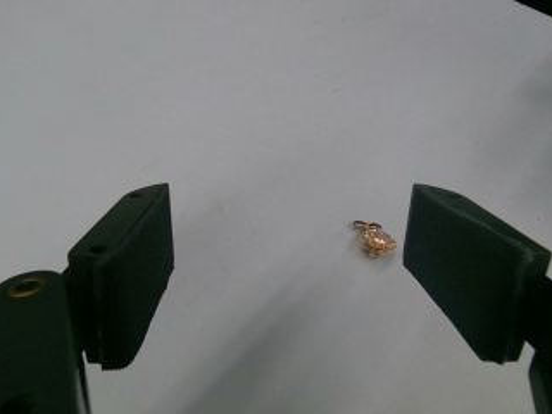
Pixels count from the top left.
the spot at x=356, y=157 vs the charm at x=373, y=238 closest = The charm at x=373, y=238.
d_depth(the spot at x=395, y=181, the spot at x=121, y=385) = 6.4 cm.
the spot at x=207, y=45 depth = 23.5 cm.
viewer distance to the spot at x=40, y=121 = 18.9 cm.
